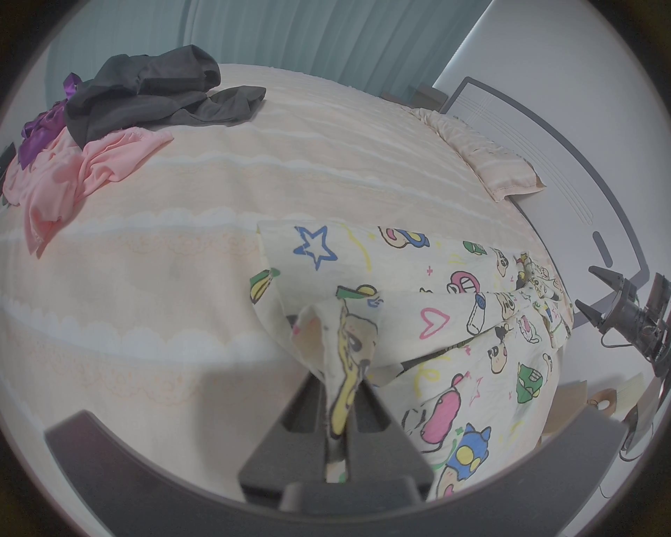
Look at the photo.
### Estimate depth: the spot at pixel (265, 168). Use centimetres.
The camera is 13.8 cm from the spot at pixel (265, 168).

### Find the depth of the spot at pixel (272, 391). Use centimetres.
It's roughly 7.0 cm from the lens.

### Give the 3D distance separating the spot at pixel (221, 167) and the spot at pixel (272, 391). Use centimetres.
~16.4 cm

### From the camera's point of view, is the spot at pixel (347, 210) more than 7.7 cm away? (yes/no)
yes

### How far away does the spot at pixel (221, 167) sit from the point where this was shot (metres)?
That's 0.123 m.

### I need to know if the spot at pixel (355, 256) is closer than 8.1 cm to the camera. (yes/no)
no

